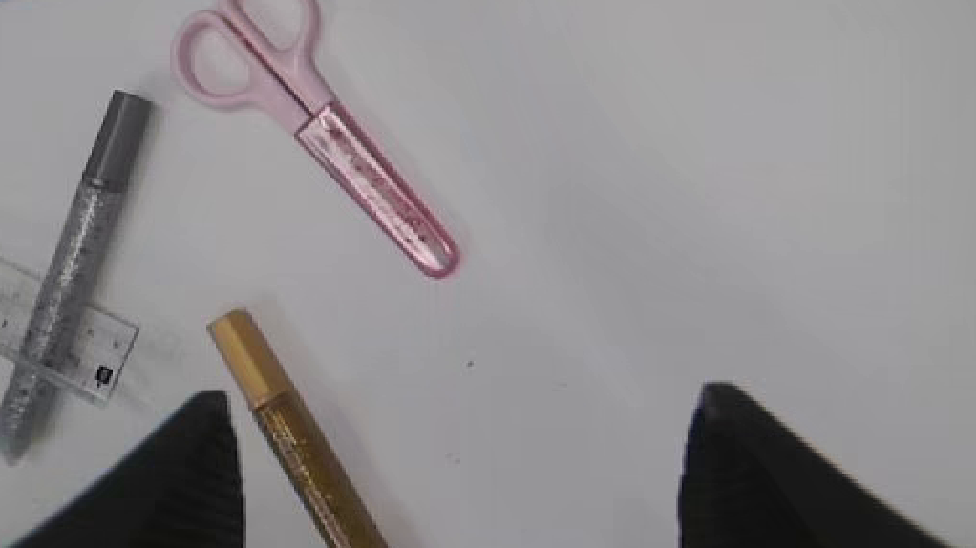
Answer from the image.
Advance the TCP 5.9 inches along its approach direction: would it remain short of the pink scissors?
1: Yes 2: No
Answer: 1
how far do the fingers have to go forward to get to the gold glue pen
1: 4 inches 2: 9 inches 3: 14 inches 4: 6 inches
Answer: 4
Is the pink scissors on the gripper's right or left side?
1: right 2: left
Answer: 2
How do I reposition the tool tip sideways and up or down so it's aimed at the gold glue pen?
1: 2 inches to the left, 5 inches up 2: 2 inches to the left, 5 inches down 3: 2 inches to the right, 5 inches down 4: 2 inches to the right, 5 inches up
Answer: 2
